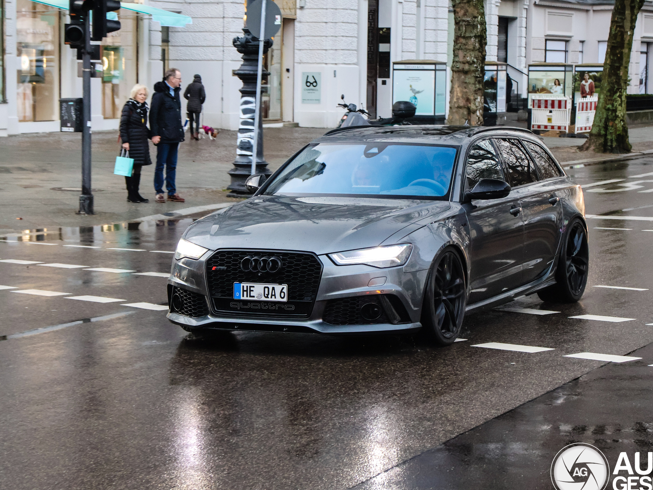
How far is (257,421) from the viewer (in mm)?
5806

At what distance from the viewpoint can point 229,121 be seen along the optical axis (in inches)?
1337

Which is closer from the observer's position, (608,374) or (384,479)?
(384,479)

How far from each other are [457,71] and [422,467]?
21.2 m

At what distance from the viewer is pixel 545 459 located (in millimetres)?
5176

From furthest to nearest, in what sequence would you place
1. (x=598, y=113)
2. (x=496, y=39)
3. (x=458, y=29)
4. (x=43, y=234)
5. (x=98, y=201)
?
(x=496, y=39)
(x=598, y=113)
(x=458, y=29)
(x=98, y=201)
(x=43, y=234)

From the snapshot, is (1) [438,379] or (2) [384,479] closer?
(2) [384,479]

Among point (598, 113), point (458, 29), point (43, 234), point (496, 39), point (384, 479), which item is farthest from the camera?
point (496, 39)

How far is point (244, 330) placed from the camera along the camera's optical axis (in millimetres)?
7480

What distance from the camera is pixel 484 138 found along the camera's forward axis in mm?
8945

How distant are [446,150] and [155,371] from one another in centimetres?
293

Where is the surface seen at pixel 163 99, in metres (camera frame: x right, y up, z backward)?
(-2.46, 2.19, -17.10)

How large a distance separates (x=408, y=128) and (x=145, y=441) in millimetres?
4487

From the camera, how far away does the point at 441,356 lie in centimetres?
743

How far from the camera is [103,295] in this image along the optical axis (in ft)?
32.0

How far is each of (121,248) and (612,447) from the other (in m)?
8.44

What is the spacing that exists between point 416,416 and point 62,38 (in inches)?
1062

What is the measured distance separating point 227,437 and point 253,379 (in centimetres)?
122

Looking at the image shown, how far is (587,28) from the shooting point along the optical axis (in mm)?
58875

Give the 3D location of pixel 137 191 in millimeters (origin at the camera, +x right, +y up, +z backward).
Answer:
(-2862, 809, -17085)

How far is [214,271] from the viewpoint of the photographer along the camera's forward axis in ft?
24.2

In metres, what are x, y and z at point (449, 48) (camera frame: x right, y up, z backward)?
(5.12, 8.16, -47.39)

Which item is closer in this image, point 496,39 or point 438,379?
point 438,379
